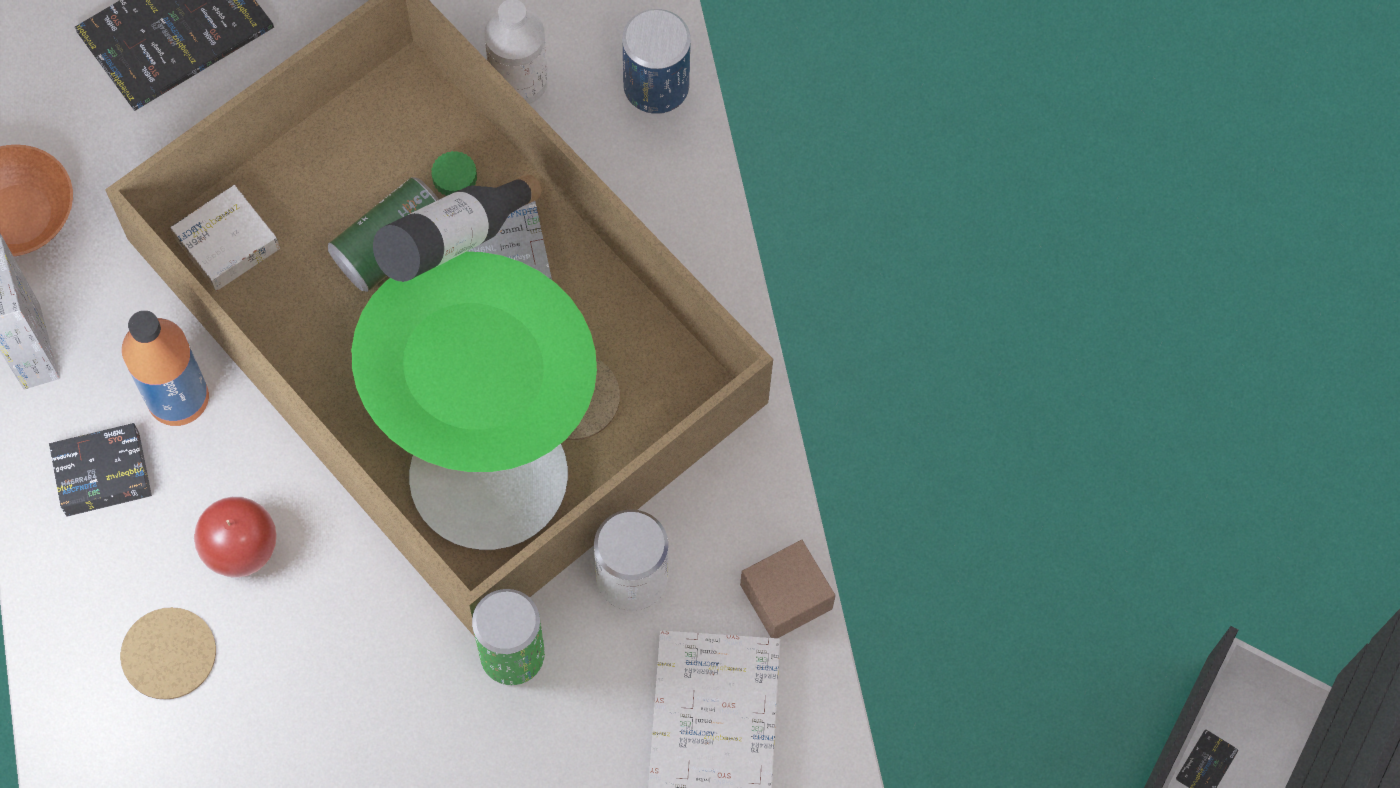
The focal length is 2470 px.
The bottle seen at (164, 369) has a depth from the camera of 2.5m.
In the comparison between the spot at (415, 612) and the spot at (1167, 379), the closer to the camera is the spot at (415, 612).
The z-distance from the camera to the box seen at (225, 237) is 2.7m.
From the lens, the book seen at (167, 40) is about 2.8m away.
